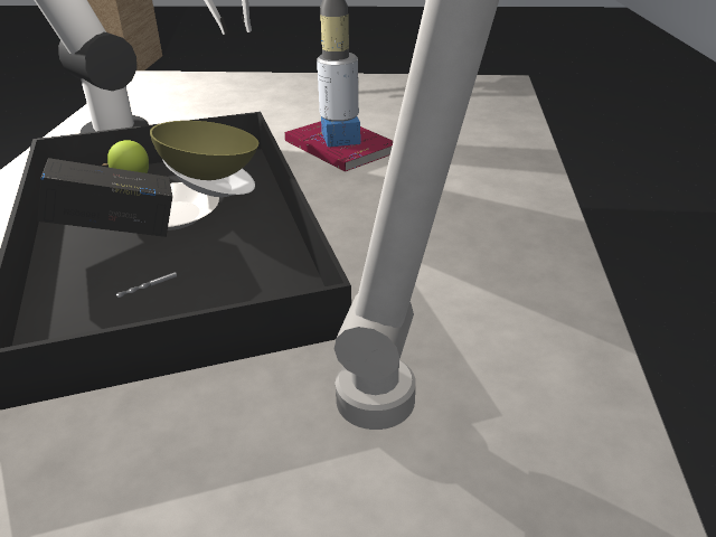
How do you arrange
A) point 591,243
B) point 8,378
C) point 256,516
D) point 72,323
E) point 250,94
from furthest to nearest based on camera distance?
point 250,94
point 591,243
point 72,323
point 8,378
point 256,516

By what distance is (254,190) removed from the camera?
3.613ft

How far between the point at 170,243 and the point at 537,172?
0.640 m

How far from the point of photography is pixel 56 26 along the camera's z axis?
112.1 cm

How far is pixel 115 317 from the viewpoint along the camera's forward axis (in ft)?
2.672

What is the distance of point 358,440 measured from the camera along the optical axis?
2.115 ft

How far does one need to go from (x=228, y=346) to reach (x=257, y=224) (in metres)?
0.314

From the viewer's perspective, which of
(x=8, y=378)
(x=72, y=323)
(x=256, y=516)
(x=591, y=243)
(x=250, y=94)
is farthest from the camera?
(x=250, y=94)

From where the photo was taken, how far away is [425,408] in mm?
678

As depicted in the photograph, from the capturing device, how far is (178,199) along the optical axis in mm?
1066

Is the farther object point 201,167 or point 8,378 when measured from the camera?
point 201,167

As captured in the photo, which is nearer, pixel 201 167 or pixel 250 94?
pixel 201 167

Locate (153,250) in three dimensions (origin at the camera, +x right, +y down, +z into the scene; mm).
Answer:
(-300, -27, 947)

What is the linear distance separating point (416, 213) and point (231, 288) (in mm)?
409

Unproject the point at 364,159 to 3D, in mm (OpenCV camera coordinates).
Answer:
(11, -200, 1184)

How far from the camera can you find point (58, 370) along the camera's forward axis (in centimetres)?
68.3

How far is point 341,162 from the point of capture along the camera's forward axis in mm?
1161

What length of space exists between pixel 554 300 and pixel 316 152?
1.869 feet

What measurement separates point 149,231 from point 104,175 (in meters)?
0.101

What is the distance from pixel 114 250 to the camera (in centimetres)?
94.9

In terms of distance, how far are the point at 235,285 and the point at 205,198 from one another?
246 mm

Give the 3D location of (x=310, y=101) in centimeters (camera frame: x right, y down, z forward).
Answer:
(-10.9, -38.4, 148.1)

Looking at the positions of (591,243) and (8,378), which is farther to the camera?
(591,243)
